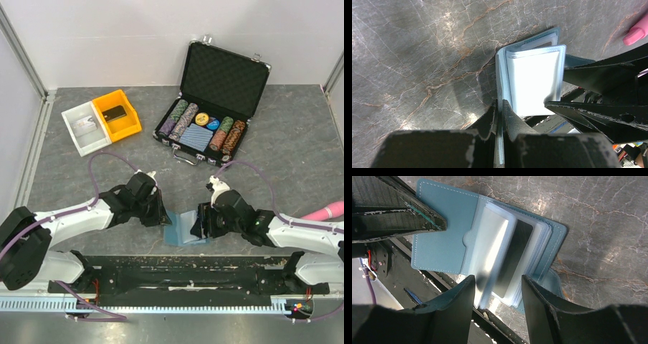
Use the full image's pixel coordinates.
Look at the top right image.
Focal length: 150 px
Q: Tell me how far into the scene point 359,93 sits, measured from the camera. Tell me briefly.
A: Around 4.2 inches.
Q: What is the Euclidean distance between point 526,105 and point 628,68? Tell me briefly.
A: Around 4.7 inches, point to point.
Q: Checking: how far is point 429,67 from point 606,12? Tell me briefly.
A: About 11.0 inches apart.
Q: Can you tell how far point 606,12 is from the camera? Tell me briefly.
A: Roughly 9.7 inches from the viewpoint.
Q: Order point 429,67 and point 477,122 by distance to the camera: which is closest? Answer in a sentence.
A: That would be point 477,122.
Q: Looking at this photo, is point 628,68 or point 433,29 farther from where the picture was taken? Answer in a sentence.
A: Point 628,68 is further away.
Q: Are the camera and point 526,105 more than 20 inches apart? True or false?
A: false
